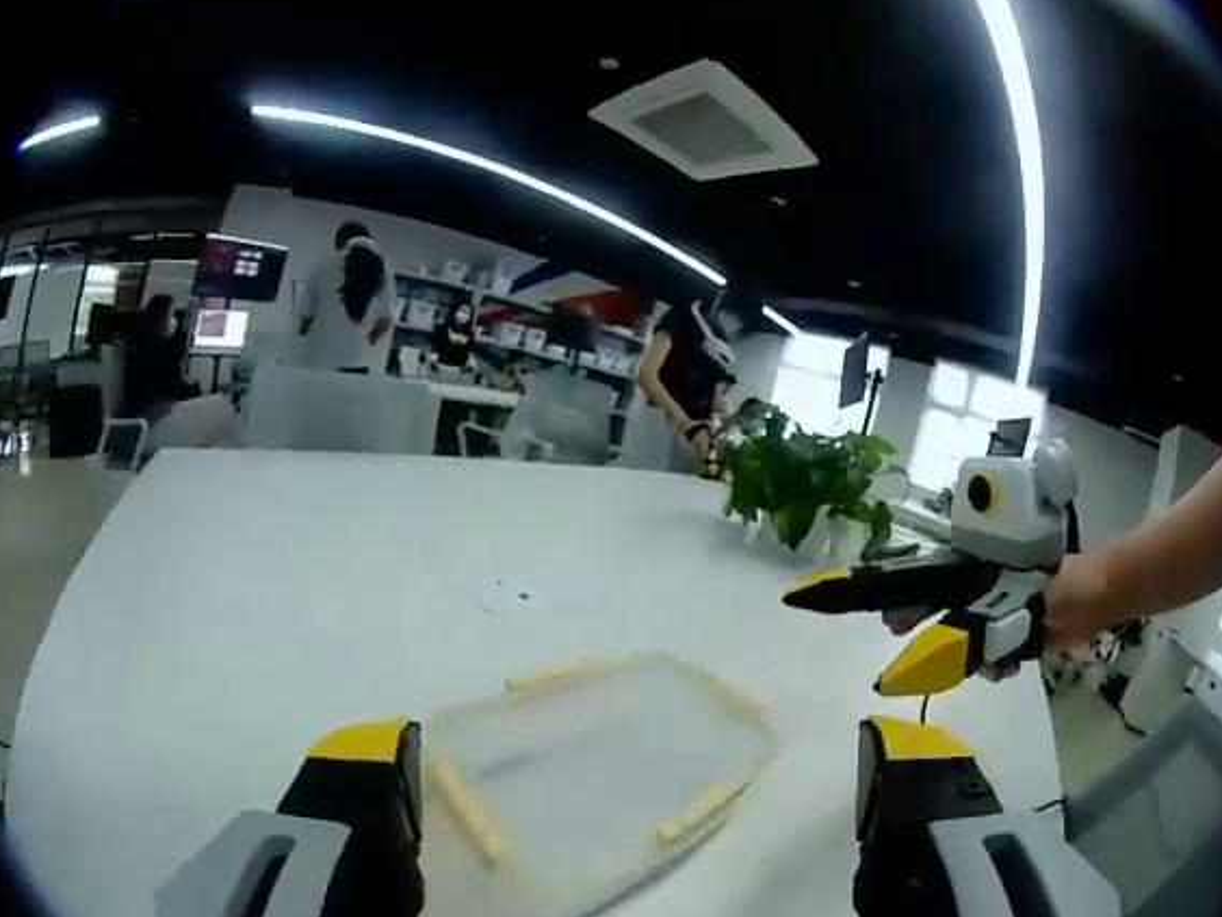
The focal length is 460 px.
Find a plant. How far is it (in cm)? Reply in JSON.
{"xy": [791, 473], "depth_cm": 77.7}
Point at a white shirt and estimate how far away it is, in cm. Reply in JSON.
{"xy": [334, 341], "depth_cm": 171.2}
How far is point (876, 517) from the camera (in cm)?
78.6
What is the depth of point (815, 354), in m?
5.52
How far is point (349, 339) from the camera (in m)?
1.77
